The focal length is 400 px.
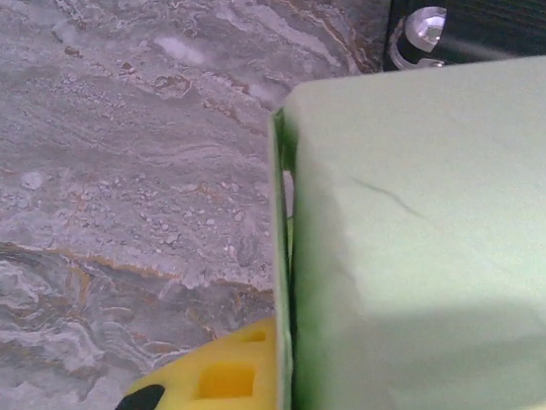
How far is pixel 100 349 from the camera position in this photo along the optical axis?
202 millimetres

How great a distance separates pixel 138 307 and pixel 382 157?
174 millimetres

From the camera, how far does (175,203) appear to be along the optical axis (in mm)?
223

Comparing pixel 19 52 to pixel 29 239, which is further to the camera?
pixel 19 52

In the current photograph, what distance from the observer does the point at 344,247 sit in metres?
0.064

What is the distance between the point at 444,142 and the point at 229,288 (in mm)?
162

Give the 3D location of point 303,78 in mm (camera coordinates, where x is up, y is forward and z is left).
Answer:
(80, 250, -20)

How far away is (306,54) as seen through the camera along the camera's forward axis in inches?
10.01

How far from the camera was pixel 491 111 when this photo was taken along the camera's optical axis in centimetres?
7.4

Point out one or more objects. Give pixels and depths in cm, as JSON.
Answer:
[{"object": "card", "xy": [443, 254], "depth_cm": 6.1}]

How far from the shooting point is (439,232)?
0.205ft

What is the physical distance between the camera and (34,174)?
22.1cm

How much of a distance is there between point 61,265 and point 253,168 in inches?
4.50

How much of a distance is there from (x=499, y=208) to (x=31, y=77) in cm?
25.9

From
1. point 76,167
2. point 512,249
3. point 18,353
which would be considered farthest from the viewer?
point 76,167

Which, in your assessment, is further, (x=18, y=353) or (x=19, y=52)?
(x=19, y=52)

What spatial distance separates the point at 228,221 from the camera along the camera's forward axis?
0.223 meters

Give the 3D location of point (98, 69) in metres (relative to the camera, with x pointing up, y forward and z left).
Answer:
(0.082, 0.239, 0.105)
